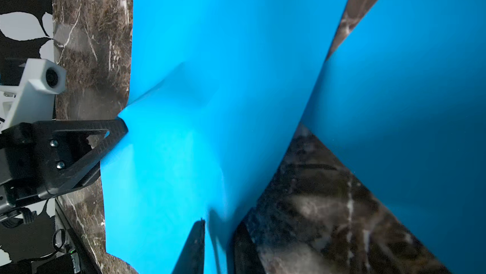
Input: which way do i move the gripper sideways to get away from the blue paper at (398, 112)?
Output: left
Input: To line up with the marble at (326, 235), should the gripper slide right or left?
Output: right
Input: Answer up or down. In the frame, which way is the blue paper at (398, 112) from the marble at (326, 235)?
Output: up
